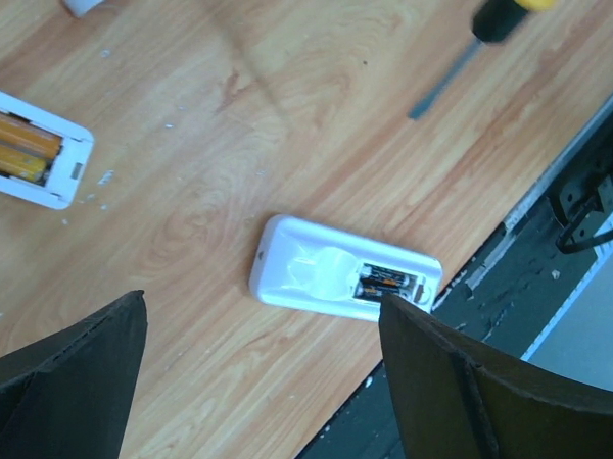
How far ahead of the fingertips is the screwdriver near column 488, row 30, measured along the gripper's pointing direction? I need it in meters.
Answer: ~0.059 m
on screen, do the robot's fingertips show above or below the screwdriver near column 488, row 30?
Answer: below
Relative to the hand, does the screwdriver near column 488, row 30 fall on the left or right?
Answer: right
